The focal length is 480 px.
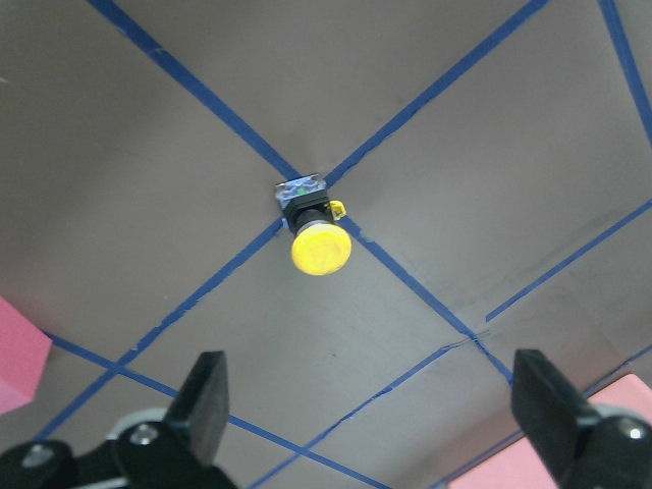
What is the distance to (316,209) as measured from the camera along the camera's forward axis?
32.1cm

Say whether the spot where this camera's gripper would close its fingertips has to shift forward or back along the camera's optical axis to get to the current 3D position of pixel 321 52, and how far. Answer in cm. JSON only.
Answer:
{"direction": "forward", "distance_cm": 14.0}

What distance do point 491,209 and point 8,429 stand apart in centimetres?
47.4

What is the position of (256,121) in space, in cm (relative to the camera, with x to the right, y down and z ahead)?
(-5.2, -8.0, 31.6)

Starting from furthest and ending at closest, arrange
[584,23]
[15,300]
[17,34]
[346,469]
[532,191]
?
[346,469] → [532,191] → [15,300] → [584,23] → [17,34]

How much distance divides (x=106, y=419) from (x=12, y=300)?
159 millimetres

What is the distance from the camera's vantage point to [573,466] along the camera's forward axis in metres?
0.080

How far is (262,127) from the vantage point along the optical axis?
31.9 cm

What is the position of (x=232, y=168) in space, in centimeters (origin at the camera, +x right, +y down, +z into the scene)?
(-7.1, -5.2, 33.2)

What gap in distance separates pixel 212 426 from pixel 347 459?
50.9 cm

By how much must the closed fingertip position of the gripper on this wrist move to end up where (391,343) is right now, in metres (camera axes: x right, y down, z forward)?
(0.046, 0.062, 0.318)

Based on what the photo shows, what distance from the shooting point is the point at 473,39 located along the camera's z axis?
12.40 inches

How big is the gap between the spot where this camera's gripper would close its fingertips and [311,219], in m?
0.156

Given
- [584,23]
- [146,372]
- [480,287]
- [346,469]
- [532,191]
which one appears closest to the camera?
[584,23]

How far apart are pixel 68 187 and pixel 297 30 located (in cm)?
18.2

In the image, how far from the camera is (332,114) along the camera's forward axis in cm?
32.4

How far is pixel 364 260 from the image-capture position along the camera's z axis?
40.6 centimetres

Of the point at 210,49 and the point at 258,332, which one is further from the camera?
the point at 258,332

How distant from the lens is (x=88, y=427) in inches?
17.77

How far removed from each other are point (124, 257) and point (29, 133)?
0.345 feet

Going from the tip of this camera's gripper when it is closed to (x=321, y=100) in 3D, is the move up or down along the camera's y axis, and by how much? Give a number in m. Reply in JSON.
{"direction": "up", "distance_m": 0.134}

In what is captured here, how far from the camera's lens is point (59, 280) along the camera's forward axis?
0.355 metres

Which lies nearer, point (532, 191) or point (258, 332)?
point (532, 191)

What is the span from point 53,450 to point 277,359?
1.205 ft

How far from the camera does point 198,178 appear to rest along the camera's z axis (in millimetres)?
331

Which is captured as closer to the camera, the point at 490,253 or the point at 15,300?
the point at 15,300

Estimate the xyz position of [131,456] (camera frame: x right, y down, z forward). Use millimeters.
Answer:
(-39, 41, 92)
